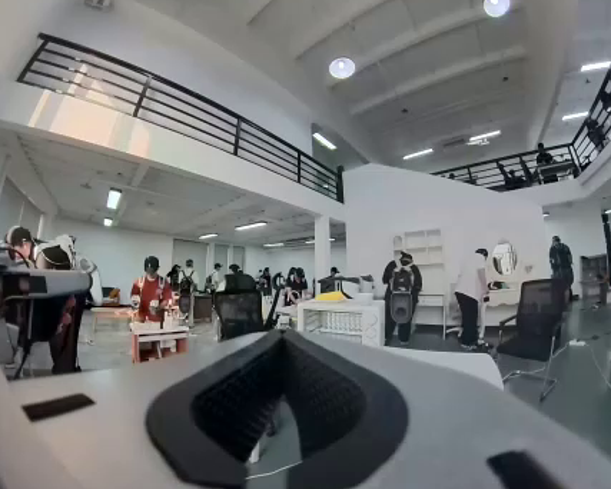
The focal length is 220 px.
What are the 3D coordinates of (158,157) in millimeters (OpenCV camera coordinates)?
(-1688, -981, 2008)

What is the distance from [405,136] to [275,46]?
18.233ft

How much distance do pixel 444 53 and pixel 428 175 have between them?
138.97 inches

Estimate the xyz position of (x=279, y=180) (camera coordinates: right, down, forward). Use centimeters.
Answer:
(-43.0, -108.6, 352.9)

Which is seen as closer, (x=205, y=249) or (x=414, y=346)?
(x=414, y=346)

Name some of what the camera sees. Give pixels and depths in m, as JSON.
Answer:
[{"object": "oven", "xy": [345, 322], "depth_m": 1.282}]

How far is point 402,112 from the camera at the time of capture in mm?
5694

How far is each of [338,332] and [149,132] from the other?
2.770 metres

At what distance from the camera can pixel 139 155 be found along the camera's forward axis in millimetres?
1842

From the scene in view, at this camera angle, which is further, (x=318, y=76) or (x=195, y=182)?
(x=318, y=76)

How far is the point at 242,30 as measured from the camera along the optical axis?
3.023 m

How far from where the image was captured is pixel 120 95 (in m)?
1.734

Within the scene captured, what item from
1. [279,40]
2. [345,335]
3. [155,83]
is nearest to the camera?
[345,335]

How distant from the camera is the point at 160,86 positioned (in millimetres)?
2123

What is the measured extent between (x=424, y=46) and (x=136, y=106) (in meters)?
6.281

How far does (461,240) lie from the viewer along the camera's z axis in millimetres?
3516

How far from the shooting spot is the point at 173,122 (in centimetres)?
233.1

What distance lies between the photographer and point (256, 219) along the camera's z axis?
17.899 feet
